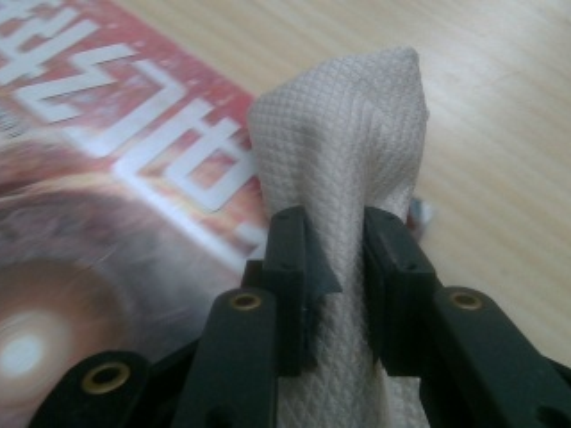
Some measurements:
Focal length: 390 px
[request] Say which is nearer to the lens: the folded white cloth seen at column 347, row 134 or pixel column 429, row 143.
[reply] the folded white cloth seen at column 347, row 134
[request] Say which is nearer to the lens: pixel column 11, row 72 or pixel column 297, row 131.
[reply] pixel column 297, row 131
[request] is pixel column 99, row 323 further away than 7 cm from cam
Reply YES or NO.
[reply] YES
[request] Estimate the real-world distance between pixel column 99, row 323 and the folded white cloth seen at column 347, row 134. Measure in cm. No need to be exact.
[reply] roughly 8 cm
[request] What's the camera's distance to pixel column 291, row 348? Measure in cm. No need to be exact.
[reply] roughly 7 cm
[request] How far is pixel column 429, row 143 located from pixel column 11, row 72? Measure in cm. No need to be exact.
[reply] roughly 15 cm
